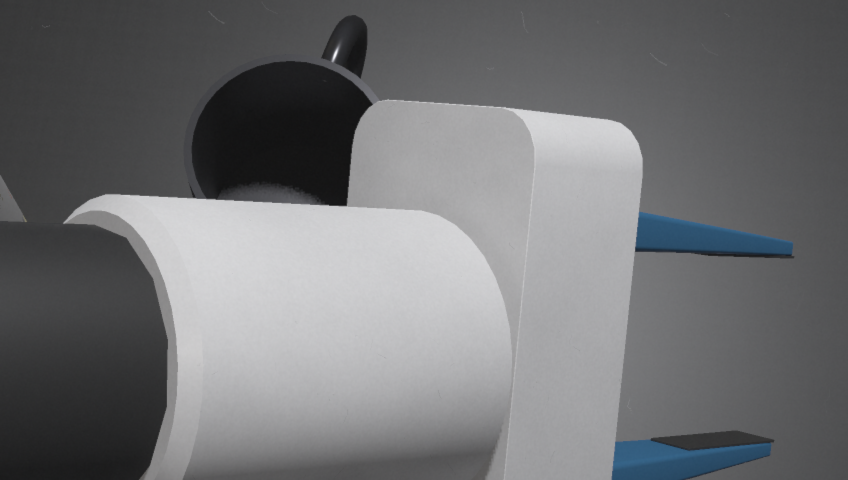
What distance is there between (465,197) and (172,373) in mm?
86

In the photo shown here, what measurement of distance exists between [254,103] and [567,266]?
322mm

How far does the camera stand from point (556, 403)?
32.0 centimetres

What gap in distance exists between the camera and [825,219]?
0.668 meters

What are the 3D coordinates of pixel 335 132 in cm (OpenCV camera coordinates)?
(-3.7, -4.4, 64.6)

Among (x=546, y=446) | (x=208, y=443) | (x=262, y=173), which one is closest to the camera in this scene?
(x=208, y=443)

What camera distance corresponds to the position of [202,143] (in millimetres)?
602

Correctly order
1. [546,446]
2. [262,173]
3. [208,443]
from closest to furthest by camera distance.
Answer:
[208,443] < [546,446] < [262,173]

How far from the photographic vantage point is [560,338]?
1.047 feet

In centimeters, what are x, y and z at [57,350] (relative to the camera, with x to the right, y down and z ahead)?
(-5.8, 1.8, 24.8)

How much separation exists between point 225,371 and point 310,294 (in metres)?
0.024

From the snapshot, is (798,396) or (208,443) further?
(798,396)

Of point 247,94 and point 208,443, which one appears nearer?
point 208,443

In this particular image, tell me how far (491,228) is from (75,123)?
39.4 centimetres

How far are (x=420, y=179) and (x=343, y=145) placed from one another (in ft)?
1.063

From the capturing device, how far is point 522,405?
0.314 m

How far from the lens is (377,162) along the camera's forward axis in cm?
34.5

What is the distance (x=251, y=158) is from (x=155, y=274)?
1.318 ft

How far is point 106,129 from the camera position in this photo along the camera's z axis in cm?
67.2

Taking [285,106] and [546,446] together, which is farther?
[285,106]

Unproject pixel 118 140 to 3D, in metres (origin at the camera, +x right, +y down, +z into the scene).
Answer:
(-0.131, -0.043, 0.670)

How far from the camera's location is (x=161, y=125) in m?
0.673

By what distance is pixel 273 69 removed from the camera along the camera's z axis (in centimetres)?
59.9
